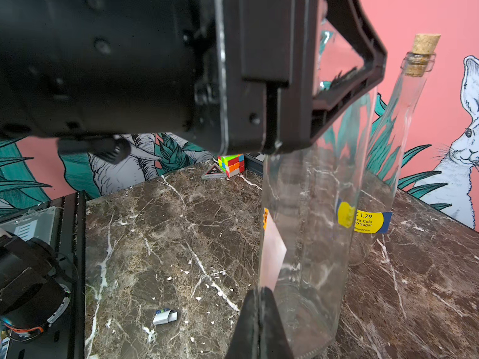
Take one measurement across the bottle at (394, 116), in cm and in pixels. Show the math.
Physical span: about 33.3 cm
Opposite edges: (353, 265), (418, 34)
Apparent span = sqrt((418 - 353)^2 + (265 - 34)^2) = 240 px
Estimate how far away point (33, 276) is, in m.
0.267
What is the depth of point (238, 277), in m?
0.376
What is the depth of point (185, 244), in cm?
42.9
